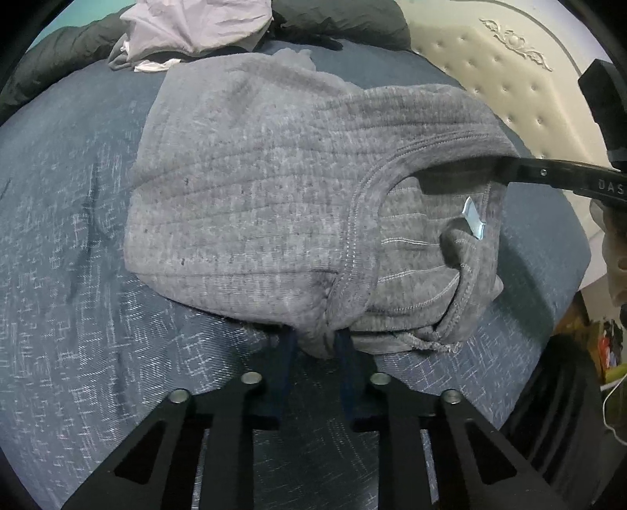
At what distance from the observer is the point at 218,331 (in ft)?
0.46

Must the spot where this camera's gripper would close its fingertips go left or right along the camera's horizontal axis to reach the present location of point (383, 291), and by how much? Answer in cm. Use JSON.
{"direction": "right", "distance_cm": 3.7}

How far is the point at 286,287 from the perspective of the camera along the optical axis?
11.7cm

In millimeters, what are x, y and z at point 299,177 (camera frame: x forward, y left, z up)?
(123, 9, 48)

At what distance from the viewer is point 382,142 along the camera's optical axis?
130 mm

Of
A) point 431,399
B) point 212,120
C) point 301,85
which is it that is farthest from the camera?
point 301,85

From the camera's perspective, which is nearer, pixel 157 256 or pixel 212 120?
pixel 157 256

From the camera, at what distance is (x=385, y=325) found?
0.13 m

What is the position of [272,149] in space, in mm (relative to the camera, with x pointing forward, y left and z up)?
(123, 24, 66)

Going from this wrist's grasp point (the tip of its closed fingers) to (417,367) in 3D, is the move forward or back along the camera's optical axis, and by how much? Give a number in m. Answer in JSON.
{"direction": "forward", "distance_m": 0.025}

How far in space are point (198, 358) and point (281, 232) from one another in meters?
0.09

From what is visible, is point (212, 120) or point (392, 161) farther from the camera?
point (212, 120)

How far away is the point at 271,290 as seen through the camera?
0.386ft

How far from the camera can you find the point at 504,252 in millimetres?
249

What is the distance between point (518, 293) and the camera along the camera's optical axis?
0.728ft

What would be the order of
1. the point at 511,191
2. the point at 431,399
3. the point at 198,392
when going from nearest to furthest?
1. the point at 431,399
2. the point at 198,392
3. the point at 511,191

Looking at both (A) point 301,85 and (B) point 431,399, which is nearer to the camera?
(B) point 431,399

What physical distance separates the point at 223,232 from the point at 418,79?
0.81m

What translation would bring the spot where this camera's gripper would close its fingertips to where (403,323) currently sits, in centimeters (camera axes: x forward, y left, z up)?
(0.4, -5.2, 0.1)

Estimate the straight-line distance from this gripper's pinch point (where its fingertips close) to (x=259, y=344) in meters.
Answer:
0.04

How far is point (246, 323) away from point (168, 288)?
56 mm

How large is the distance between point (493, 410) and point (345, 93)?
0.42 metres

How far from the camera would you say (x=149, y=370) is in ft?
0.38

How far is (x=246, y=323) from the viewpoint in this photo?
0.15 m

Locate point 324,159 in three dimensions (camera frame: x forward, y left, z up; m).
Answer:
(0.128, -0.005, 0.061)

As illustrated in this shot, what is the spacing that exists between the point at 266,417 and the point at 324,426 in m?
0.09
